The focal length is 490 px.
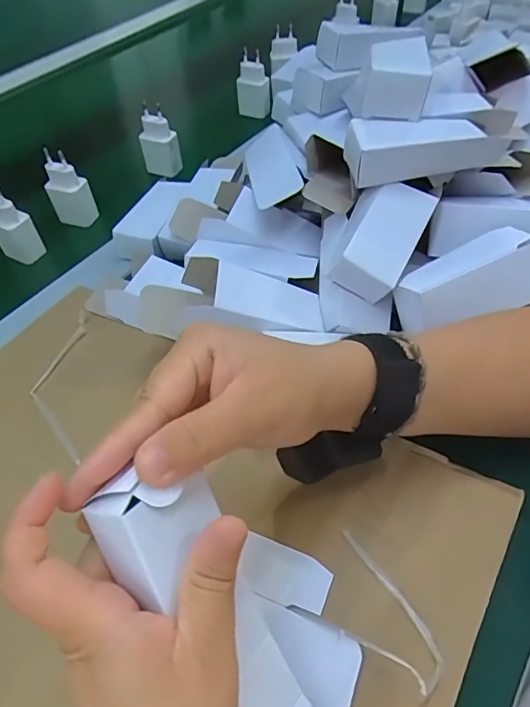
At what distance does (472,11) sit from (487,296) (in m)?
0.608

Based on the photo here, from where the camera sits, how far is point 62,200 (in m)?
0.515

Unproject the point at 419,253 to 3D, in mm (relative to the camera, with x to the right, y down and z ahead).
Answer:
(132, -85, 416)

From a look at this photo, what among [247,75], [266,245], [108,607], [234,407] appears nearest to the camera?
[108,607]

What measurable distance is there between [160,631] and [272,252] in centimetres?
31.1

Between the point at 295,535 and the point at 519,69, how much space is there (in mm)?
447

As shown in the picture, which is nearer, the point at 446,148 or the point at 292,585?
the point at 292,585

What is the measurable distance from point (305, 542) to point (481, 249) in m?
0.238

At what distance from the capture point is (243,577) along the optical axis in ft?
0.937

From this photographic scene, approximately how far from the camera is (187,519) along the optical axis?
0.191 metres

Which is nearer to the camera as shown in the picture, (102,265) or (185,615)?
(185,615)

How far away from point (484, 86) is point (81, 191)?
16.02 inches

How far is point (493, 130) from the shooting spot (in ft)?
1.275

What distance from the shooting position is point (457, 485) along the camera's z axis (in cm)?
31.0

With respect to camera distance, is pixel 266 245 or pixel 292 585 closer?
pixel 292 585

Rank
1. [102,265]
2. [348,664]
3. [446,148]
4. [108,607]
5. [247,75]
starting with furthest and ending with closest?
[247,75], [102,265], [446,148], [348,664], [108,607]

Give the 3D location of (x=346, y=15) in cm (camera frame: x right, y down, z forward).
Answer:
(12.7, -52.8, 76.4)

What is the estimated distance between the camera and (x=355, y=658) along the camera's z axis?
0.824ft

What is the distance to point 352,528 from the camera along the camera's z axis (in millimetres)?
303

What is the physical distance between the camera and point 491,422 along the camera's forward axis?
0.303 metres

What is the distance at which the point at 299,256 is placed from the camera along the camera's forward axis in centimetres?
41.5

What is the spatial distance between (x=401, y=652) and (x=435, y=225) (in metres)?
0.309

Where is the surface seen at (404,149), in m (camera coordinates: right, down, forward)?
(0.098, -0.142, 0.341)
